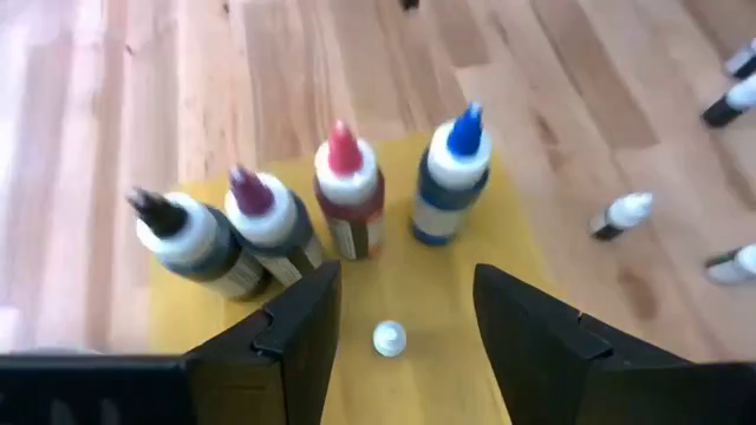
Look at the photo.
**Between the white cap located at (390, 335) and the small white-capped bottle located at (629, 211), which would max() with key set to pixel x return, the small white-capped bottle located at (629, 211) or the white cap located at (390, 335)?
1) the white cap
2) the small white-capped bottle**
2

**Quick one, camera's view: which side of the small white-capped bottle located at (629, 211) is closer to the gripper, right or left?
1) left
2) right**
1

